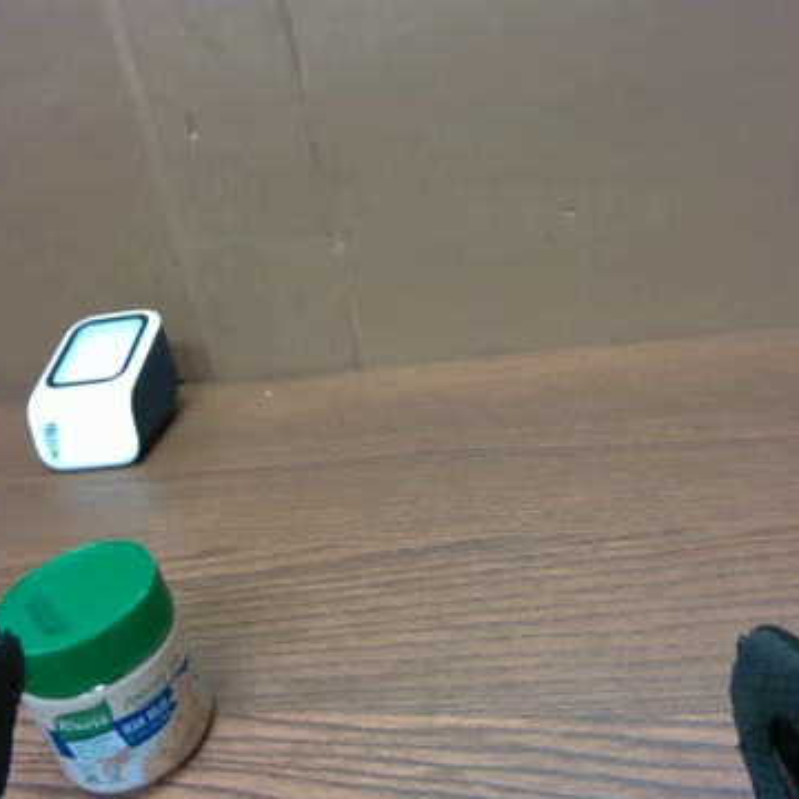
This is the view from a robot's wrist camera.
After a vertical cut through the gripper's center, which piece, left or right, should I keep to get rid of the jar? right
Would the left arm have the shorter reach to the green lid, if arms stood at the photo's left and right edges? yes
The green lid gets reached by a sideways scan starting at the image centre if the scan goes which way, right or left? left
